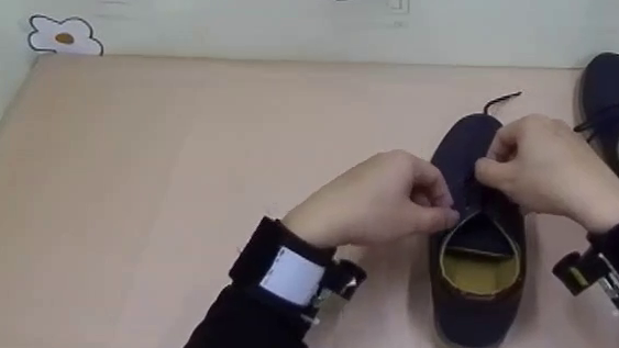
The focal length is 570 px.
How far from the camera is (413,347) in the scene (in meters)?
0.512

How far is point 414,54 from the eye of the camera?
27.60 inches

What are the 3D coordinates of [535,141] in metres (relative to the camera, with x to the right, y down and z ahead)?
(0.175, -0.024, 0.425)

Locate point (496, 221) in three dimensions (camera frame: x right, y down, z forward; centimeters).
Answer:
(16.1, 4.1, 48.0)

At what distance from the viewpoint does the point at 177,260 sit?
57.9 centimetres

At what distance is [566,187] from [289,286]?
0.209 m

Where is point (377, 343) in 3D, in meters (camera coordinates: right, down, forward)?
(0.061, 0.150, 0.517)

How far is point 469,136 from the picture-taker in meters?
0.593

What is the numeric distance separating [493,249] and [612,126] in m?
0.178

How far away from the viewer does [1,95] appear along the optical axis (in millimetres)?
708

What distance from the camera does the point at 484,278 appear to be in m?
0.508

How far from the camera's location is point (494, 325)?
47.8 centimetres

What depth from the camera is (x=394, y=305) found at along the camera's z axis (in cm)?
53.7

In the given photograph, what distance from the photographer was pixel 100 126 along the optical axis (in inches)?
27.11
